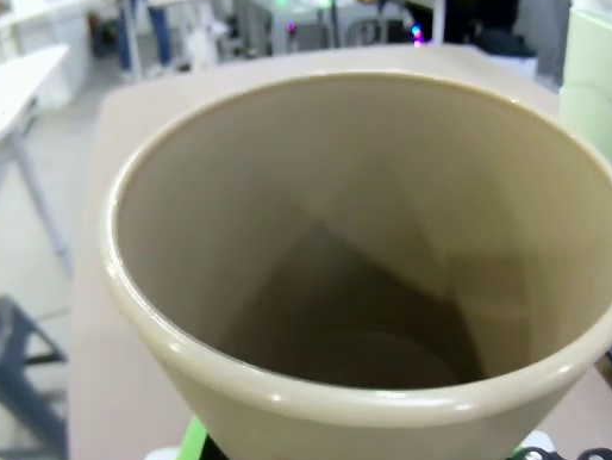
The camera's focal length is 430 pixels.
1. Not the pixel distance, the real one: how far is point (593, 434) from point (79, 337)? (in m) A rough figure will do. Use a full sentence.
The vector from point (593, 434) to point (79, 337) has a length of 0.29 m.
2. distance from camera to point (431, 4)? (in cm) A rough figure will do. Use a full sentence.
In camera coordinates, point (431, 4) has a depth of 192 cm.
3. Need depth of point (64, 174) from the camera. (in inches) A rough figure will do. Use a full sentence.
From where the picture was taken, point (64, 174) is about 85 in away.
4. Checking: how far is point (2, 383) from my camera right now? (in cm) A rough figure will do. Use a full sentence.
Relative to the camera, point (2, 383) sits at a depth of 73 cm.
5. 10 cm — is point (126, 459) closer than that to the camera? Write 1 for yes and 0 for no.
0
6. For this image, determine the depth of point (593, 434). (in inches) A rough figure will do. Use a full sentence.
The z-distance from the camera to point (593, 434) is 7 in.
